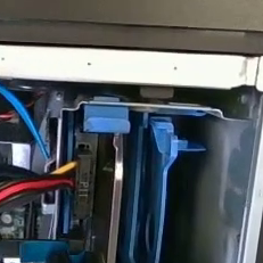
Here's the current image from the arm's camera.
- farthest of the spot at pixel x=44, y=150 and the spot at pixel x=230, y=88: spot at pixel x=44, y=150
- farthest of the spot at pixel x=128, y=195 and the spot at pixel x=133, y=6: spot at pixel x=128, y=195
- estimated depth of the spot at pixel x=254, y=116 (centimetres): 16.9
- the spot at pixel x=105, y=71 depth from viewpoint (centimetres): 14.9
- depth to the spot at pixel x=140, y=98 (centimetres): 16.8
